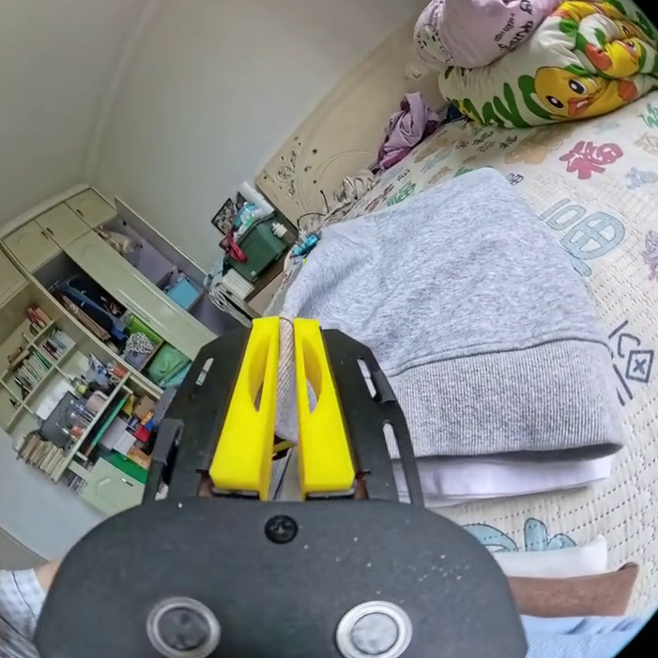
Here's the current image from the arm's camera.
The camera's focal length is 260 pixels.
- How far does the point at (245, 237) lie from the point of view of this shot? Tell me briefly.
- The range from the camera to the point at (245, 237) is 177.3 centimetres.
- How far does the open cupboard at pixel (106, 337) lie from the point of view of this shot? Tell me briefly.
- The range from the camera to the open cupboard at pixel (106, 337) is 168.8 centimetres.
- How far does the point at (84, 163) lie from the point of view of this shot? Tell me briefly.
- The range from the camera to the point at (84, 163) is 161.8 centimetres.
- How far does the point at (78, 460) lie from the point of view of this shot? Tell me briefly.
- The range from the camera to the point at (78, 460) is 121.5 centimetres.
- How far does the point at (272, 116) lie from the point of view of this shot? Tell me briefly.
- The range from the camera to the point at (272, 116) is 147.7 centimetres.
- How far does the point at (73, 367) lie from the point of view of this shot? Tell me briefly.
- The range from the camera to the point at (73, 367) is 169.0 centimetres.
